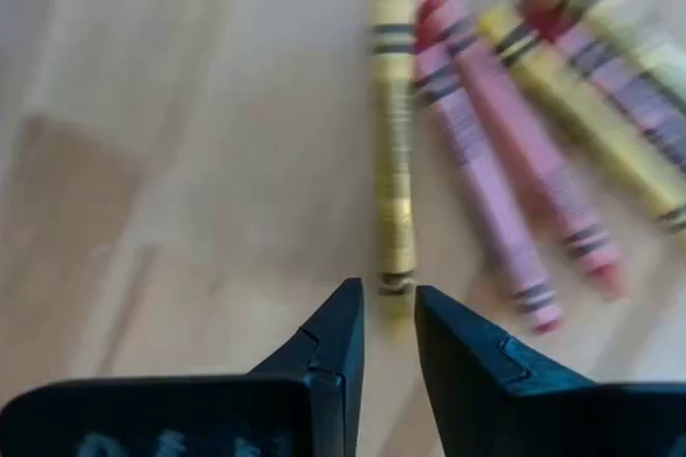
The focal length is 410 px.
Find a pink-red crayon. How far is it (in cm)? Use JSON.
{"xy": [508, 118], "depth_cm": 10.3}
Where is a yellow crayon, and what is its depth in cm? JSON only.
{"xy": [675, 203], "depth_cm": 10.3}
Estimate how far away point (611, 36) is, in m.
0.099
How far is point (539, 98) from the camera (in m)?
0.102
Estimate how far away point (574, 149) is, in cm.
10.7
